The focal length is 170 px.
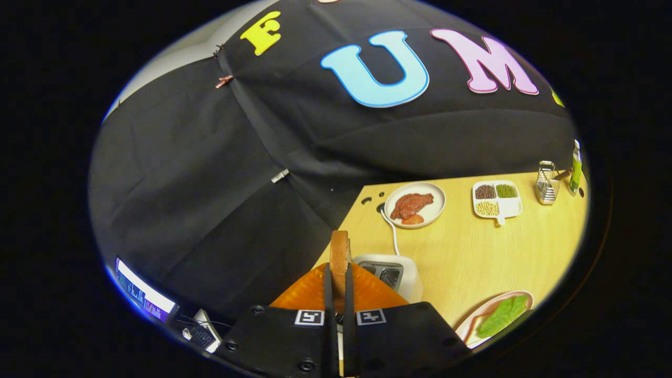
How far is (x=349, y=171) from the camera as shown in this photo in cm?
79.4

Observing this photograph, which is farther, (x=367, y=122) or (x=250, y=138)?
(x=250, y=138)

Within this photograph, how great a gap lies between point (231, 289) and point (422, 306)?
83.8 cm

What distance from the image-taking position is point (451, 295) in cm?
24.2

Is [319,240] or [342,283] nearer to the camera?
[342,283]

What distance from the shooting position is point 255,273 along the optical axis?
666mm

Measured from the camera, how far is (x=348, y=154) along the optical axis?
2.391 ft

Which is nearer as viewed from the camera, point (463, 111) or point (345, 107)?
point (463, 111)

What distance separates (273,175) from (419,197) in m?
0.697

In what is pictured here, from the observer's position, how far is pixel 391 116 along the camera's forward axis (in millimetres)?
515

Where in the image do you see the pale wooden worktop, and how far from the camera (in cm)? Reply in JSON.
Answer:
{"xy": [472, 252], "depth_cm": 29.5}

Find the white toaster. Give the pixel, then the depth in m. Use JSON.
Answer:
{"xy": [406, 273], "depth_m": 0.208}

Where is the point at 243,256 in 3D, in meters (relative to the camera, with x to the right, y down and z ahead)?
(-0.442, 0.315, 0.646)

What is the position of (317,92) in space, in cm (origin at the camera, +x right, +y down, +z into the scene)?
(-9.0, -46.4, 55.7)

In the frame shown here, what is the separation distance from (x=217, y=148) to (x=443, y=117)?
92.3 cm

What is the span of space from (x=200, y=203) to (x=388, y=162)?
80.9 centimetres

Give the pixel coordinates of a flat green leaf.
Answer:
(502, 314)

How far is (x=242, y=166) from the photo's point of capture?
2.351 ft

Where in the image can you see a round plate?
[467, 325]

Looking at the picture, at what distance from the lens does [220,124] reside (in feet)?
2.070

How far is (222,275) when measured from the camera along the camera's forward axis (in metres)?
0.541
